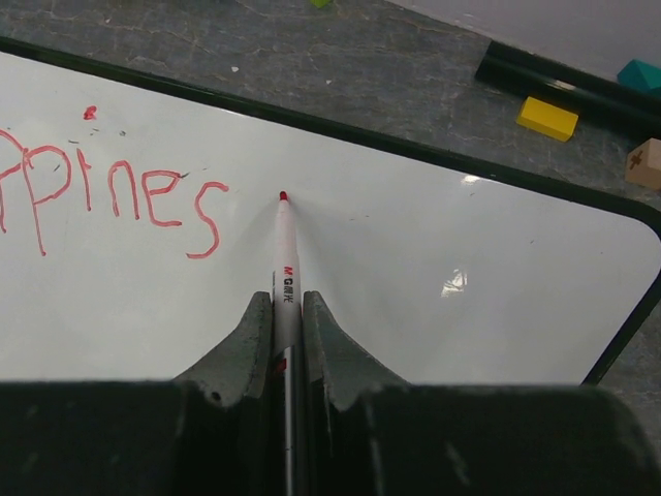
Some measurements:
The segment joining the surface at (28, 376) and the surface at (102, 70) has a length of 8 in.
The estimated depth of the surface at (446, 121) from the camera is 18 in.
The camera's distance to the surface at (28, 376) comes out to 10 in.
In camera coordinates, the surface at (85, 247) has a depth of 8 in.
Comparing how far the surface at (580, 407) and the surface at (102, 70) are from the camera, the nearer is the surface at (580, 407).
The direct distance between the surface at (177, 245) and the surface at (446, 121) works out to 13 in.
